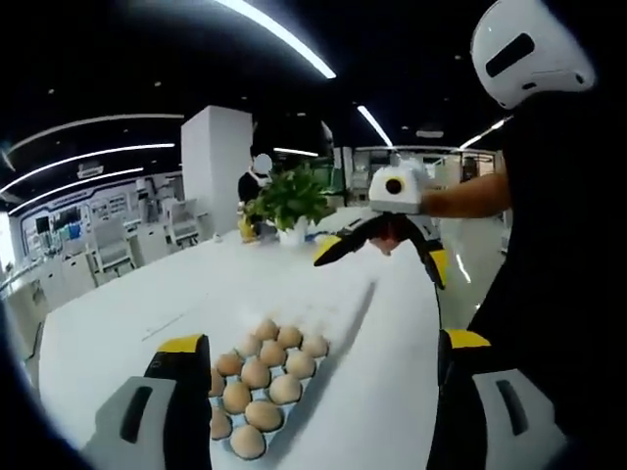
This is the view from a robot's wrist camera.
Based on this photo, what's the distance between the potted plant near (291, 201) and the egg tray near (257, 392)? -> 0.69 m.
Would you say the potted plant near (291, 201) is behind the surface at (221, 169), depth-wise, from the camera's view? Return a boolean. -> False
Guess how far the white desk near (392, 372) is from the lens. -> 0.26 m.
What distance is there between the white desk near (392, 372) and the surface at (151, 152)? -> 5.85 m.
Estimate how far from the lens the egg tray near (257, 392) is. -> 0.21 m.
